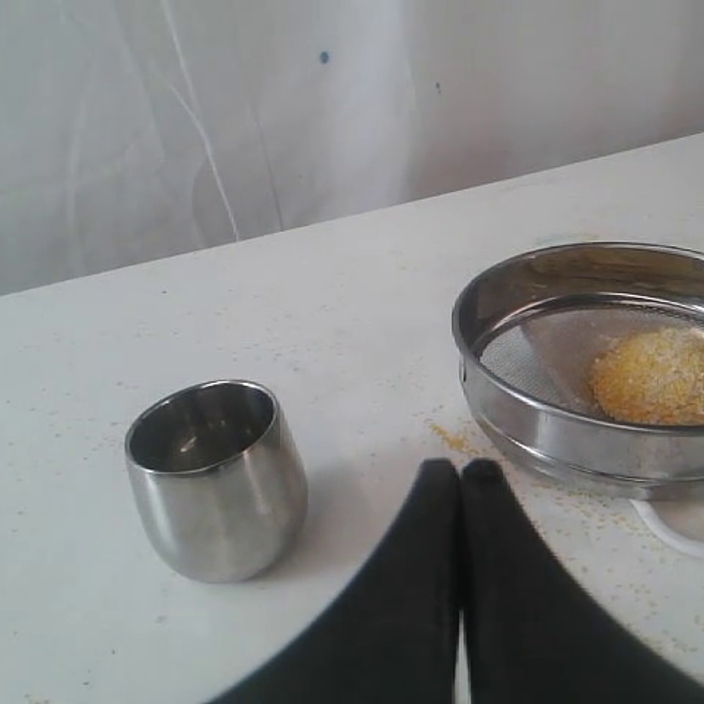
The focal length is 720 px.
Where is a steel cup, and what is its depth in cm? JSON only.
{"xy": [214, 475], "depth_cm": 30.6}
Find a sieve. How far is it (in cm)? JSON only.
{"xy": [643, 368], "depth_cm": 45.0}
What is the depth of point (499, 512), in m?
0.10
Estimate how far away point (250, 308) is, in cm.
58.3
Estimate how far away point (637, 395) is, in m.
0.43
